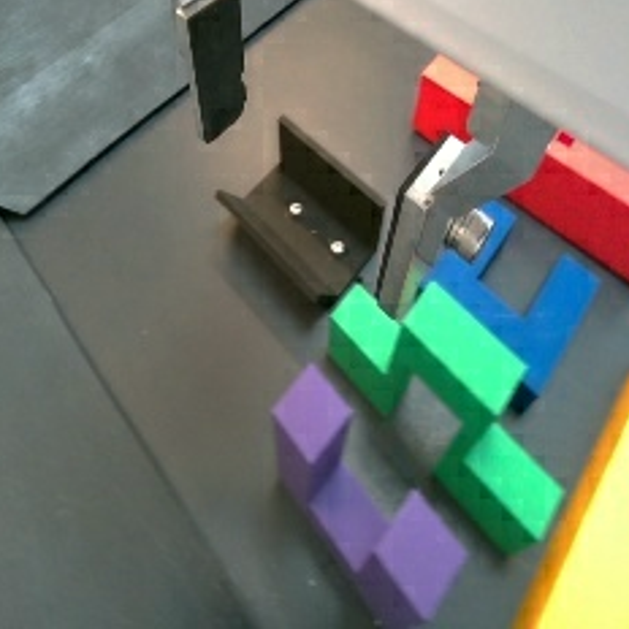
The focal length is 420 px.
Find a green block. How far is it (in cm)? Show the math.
Pixel: (513, 500)
Opposite edges: (471, 517), (531, 458)
Size in pixels = √((531 − 471)² + (517 − 458)²) = 84 px
Actual size ≈ 5.1 cm
Depth = focal length × actual size ÷ size in pixels = 420 × 5.1 ÷ 84 = 25.5 cm
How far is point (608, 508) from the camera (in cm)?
25.2
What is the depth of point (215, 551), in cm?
28.7
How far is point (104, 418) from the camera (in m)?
0.309
